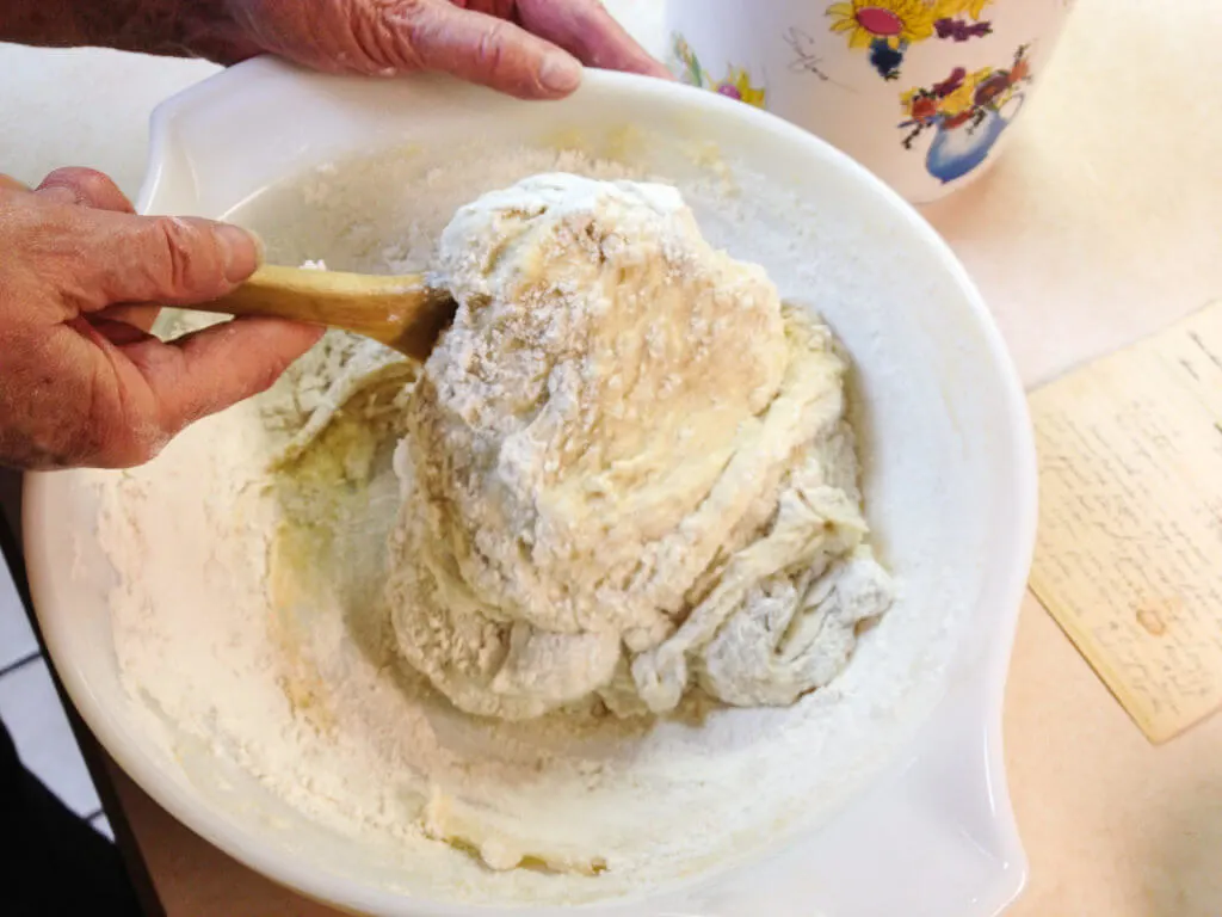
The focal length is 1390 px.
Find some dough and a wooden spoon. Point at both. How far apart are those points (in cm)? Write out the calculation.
Dough: pixel (624, 467), depth ≈ 45.6 cm
Wooden spoon: pixel (345, 305), depth ≈ 42.6 cm
Difference across the image ≈ 9.9 cm
Depth difference = 45.6 - 42.6 = 3.0 cm
Total distance = sqrt(difference across the image^2 + depth difference^2) = sqrt(9.9^2 + 3.0^2) = 10.3 cm
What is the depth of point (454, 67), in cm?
47.6
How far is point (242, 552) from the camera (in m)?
0.466
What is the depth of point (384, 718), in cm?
46.4
